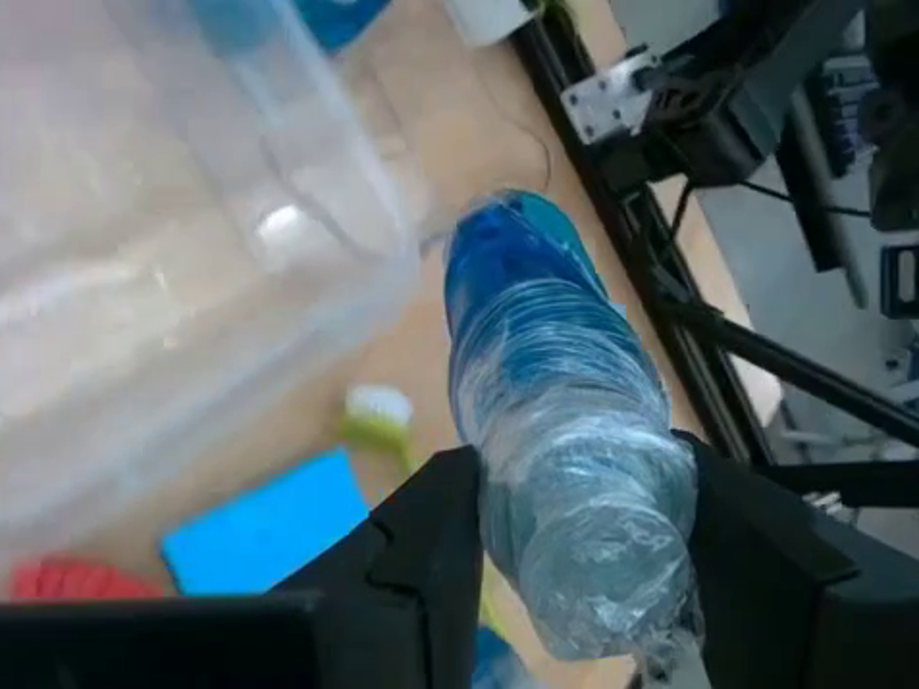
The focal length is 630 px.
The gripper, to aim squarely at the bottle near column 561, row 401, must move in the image up.
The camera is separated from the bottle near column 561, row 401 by 9 cm.
